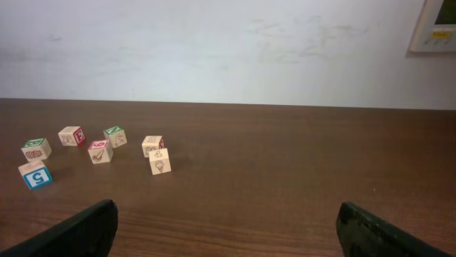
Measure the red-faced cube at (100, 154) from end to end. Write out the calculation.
Real size: about 4.0 cm
Endpoints: (98, 141), (102, 162)
Size in pixels = sqrt((102 - 98)^2 + (162 - 141)^2) = 21 px
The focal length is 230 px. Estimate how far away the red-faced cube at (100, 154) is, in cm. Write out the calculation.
Depth = focal length * real size / size in pixels = 230 * 4.0 / 21 = 43.8 cm
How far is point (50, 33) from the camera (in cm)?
60.5
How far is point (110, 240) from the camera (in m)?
0.090
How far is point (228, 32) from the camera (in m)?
0.552
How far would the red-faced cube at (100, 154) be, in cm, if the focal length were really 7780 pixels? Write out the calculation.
Depth = focal length * real size / size in pixels = 7780 * 4.0 / 21 = 1481.9 cm
